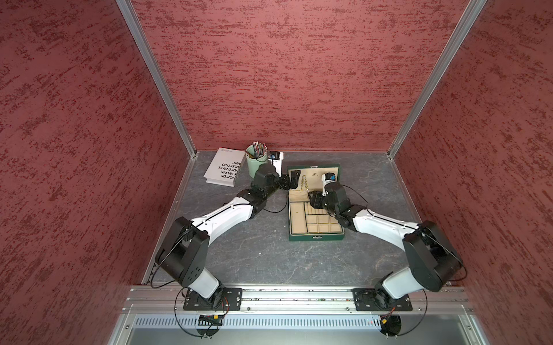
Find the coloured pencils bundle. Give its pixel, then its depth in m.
(259, 149), 1.042 m
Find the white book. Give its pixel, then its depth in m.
(224, 168), 1.093 m
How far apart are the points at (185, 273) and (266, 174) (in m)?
0.325
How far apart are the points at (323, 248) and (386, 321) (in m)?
0.313
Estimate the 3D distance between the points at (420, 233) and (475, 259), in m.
0.453
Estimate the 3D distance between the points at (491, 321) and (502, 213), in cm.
35.9
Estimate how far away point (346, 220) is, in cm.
66.2
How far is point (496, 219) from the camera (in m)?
0.659
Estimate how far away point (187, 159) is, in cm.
125.0
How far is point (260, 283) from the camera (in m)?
0.796
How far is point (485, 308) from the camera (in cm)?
69.4
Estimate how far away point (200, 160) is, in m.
1.199
